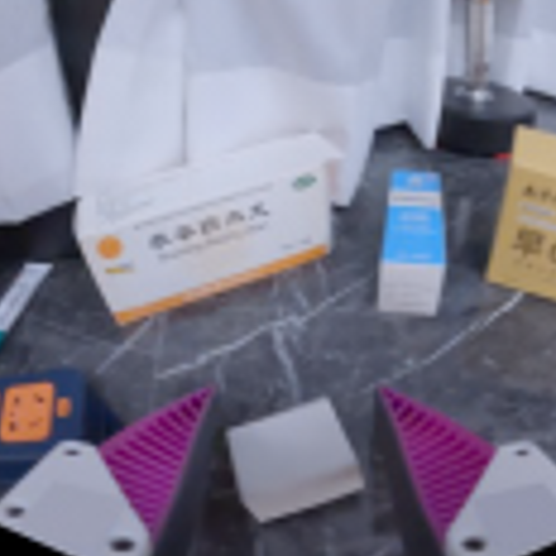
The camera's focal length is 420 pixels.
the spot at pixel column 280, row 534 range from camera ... 170 mm
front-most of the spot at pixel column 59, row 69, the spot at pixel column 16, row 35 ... The spot at pixel column 16, row 35
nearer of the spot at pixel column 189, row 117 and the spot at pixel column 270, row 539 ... The spot at pixel column 270, row 539
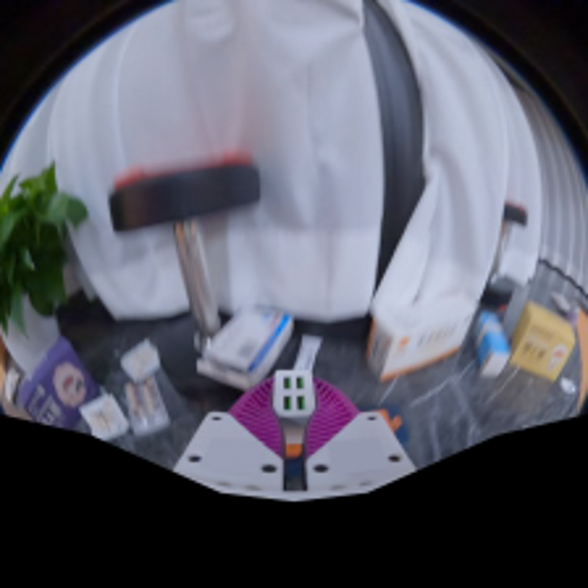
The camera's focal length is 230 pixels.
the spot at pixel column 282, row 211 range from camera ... 263 mm
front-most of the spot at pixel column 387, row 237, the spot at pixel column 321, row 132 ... The spot at pixel column 321, row 132
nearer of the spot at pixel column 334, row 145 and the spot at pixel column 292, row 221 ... The spot at pixel column 334, row 145
